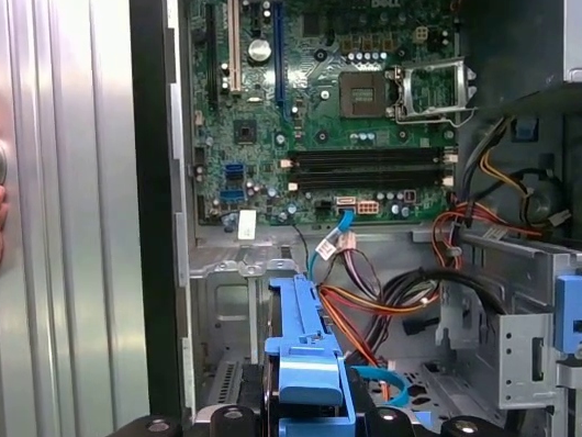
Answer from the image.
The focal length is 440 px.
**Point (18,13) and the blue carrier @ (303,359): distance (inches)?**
That's roughly 17.9in.

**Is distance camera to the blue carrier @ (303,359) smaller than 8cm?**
No.

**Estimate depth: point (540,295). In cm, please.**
That's 28.5cm.

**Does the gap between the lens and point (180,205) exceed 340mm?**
No.

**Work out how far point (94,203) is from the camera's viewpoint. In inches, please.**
Approximately 16.6in.

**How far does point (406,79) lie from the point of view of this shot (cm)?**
Depth: 39.5cm.

